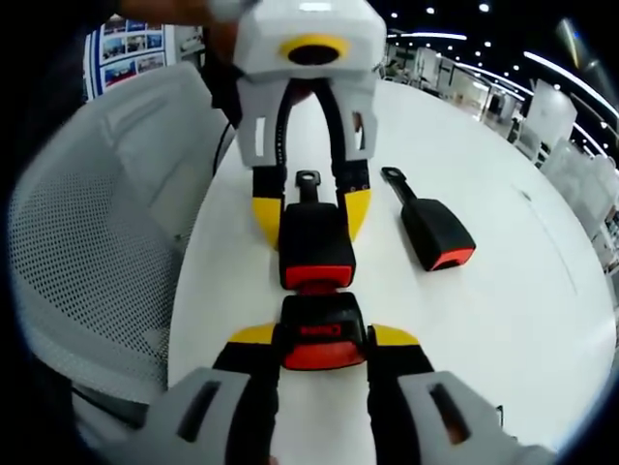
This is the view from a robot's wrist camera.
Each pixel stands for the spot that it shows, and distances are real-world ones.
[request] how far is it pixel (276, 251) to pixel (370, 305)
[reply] 8.6 cm
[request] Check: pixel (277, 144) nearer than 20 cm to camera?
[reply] Yes
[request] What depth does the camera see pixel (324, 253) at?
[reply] 13.4 cm
